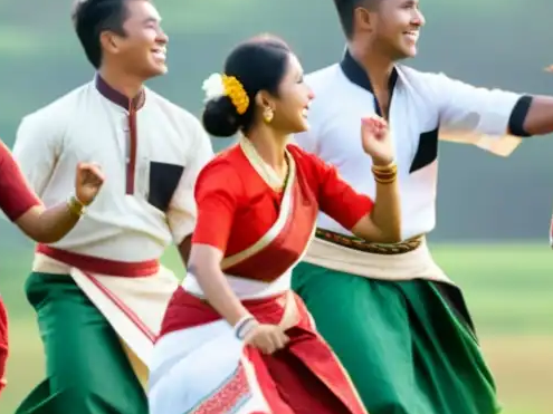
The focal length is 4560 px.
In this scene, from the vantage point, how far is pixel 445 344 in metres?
14.5

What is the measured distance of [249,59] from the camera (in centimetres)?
1244

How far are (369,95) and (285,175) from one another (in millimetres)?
2051

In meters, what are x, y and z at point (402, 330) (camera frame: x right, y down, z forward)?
(0.39, 0.39, 14.25)

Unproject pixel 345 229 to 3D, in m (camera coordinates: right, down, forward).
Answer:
(0.21, 0.07, 13.57)

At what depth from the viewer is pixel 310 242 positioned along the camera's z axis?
13707mm

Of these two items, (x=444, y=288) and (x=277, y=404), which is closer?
(x=277, y=404)

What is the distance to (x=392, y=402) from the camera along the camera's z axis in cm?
1373

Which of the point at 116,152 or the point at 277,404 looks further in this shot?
the point at 116,152

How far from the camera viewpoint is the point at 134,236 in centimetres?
1448

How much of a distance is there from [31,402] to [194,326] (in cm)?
200

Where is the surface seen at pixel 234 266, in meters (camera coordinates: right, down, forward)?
(-0.11, 0.16, 12.31)

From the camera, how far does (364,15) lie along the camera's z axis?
14.6 m

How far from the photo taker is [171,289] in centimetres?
1453

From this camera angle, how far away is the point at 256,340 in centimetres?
1156

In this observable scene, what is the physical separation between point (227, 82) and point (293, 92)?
0.19 m

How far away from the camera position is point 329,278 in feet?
46.7

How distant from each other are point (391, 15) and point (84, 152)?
3.50ft

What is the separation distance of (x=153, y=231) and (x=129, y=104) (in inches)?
16.9

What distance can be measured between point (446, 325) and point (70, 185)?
127 cm

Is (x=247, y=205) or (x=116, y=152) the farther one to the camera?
(x=116, y=152)
